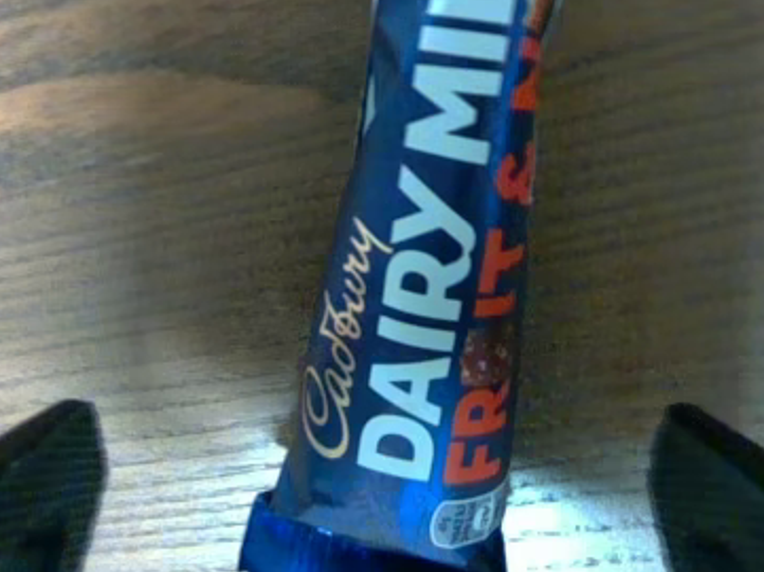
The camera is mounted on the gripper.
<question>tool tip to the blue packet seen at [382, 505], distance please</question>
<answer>About 0.009 m.</answer>
